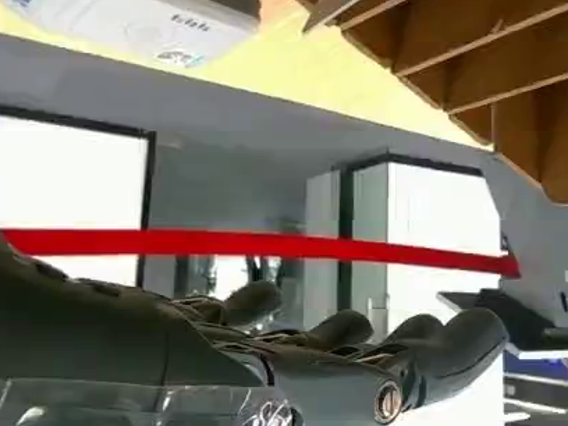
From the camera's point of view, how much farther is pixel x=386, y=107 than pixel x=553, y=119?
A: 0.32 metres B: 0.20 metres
A: 0.32 metres
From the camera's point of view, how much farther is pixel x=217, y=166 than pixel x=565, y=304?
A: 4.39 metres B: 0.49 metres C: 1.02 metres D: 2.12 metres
D: 2.12 metres
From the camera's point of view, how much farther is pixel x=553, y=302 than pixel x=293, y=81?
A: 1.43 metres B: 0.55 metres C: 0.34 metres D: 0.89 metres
D: 0.89 metres
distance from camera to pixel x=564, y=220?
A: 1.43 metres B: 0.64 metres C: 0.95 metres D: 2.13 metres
A: 1.43 metres
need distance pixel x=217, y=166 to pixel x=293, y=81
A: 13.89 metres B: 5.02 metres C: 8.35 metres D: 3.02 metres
D: 3.02 metres
